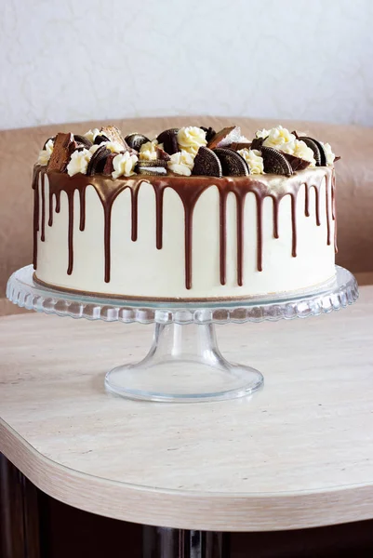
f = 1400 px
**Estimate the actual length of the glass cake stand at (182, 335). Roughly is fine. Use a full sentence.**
The span of the glass cake stand at (182, 335) along its longest direction is 0.3 m.

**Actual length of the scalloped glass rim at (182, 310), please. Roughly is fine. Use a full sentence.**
In the real world, the longest dimension of the scalloped glass rim at (182, 310) is about 0.3 m.

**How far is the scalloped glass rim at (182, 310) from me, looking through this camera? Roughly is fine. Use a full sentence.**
Along the camera's viewing axis, the scalloped glass rim at (182, 310) is 1.3 m out.

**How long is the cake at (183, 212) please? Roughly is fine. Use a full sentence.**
Judging from the image, the cake at (183, 212) is about 0.3 m long.

